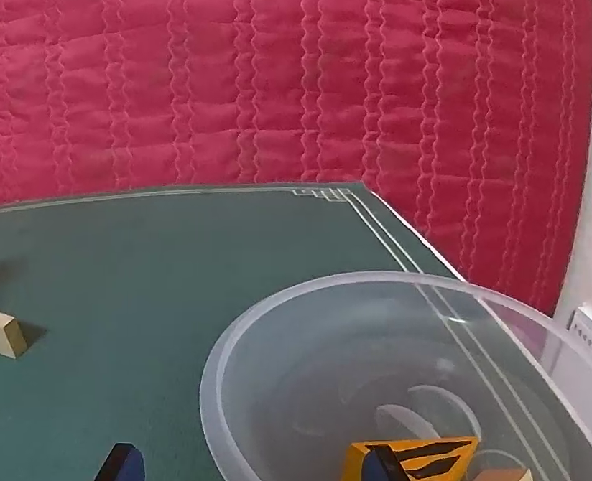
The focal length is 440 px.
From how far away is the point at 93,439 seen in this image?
19.0 cm

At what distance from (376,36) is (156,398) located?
638 millimetres

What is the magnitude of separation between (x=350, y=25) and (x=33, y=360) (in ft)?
2.086

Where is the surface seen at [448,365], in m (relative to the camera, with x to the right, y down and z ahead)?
(0.098, 0.075, 0.263)

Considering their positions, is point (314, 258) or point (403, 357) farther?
point (314, 258)

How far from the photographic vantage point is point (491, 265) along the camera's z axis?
80.9cm

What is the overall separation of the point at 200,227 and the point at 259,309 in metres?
0.253

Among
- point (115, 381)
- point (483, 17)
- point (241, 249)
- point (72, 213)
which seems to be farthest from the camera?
point (483, 17)

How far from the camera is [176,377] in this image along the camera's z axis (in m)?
0.242

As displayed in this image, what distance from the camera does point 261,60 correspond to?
25.55 inches

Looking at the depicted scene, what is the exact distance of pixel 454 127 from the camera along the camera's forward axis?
72.2 cm

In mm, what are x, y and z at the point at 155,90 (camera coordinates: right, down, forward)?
(-207, -242, 641)

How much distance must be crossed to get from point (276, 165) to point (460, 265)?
15.15 inches

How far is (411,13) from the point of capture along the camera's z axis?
25.62 inches

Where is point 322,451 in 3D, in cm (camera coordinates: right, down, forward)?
(1.4, 9.8, 19.3)

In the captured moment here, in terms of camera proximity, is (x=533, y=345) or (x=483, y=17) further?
(x=483, y=17)

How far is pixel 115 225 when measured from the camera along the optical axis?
0.494 m

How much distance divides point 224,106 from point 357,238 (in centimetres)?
33.3

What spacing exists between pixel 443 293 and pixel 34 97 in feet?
2.159

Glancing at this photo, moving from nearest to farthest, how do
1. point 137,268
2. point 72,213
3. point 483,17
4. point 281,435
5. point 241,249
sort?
1. point 281,435
2. point 137,268
3. point 241,249
4. point 72,213
5. point 483,17

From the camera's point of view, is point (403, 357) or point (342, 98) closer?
point (403, 357)

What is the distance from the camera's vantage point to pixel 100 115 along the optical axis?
0.636 metres

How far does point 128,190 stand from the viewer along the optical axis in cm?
63.8
